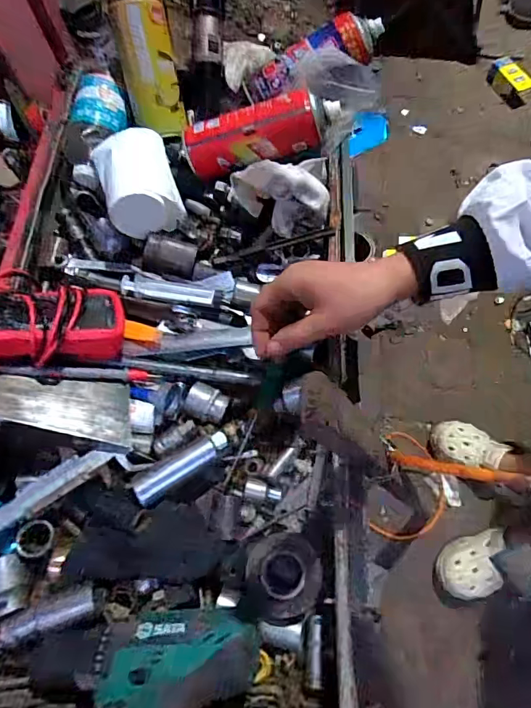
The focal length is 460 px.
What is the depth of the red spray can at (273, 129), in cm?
54.1
